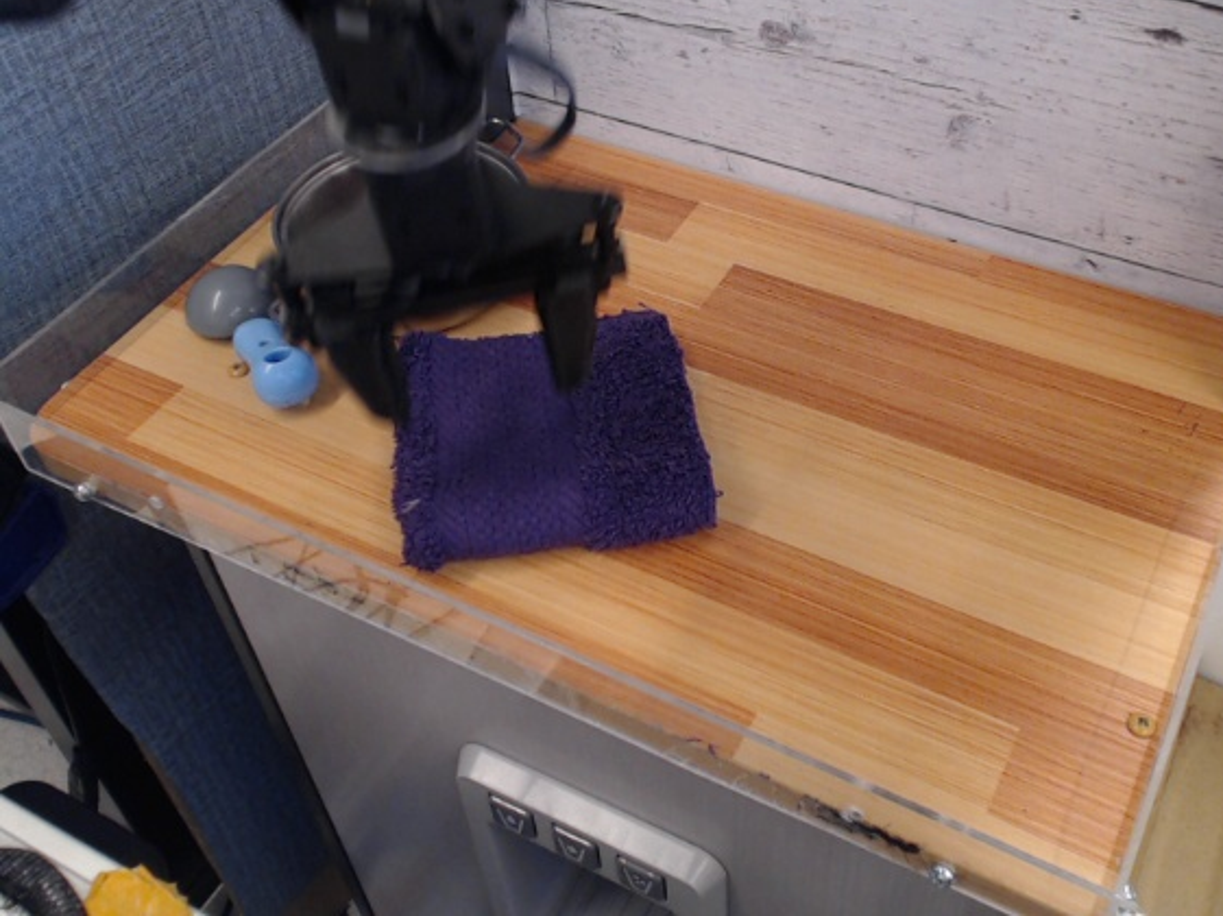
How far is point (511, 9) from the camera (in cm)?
33.6
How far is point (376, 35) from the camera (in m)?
0.307
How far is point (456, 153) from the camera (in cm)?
33.2
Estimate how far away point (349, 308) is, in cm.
37.6
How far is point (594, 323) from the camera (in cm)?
39.7
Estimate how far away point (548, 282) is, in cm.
38.4
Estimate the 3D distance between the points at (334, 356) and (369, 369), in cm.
1.2
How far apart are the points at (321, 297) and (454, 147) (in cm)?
7.4
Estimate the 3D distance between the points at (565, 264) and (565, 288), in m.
0.007
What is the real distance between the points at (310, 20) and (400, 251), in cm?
7.2
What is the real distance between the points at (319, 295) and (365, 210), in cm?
2.8
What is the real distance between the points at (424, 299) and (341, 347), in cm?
2.7
